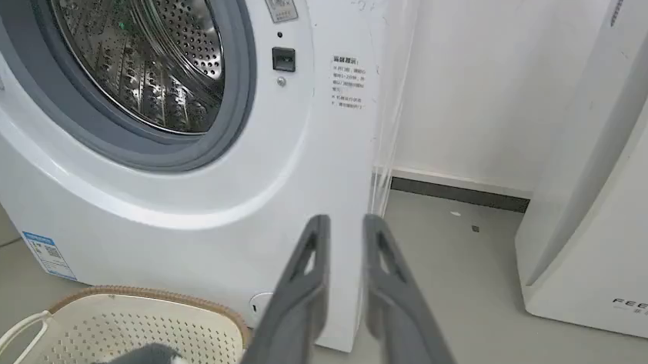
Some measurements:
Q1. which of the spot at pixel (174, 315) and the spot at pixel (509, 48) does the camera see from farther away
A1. the spot at pixel (509, 48)

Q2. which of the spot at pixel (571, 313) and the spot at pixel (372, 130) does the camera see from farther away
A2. the spot at pixel (571, 313)

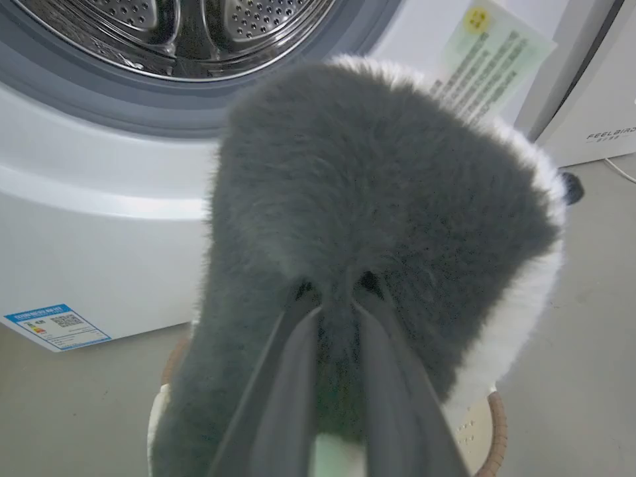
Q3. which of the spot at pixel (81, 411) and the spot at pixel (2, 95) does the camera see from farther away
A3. the spot at pixel (81, 411)

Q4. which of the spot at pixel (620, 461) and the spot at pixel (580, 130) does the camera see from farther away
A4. the spot at pixel (580, 130)

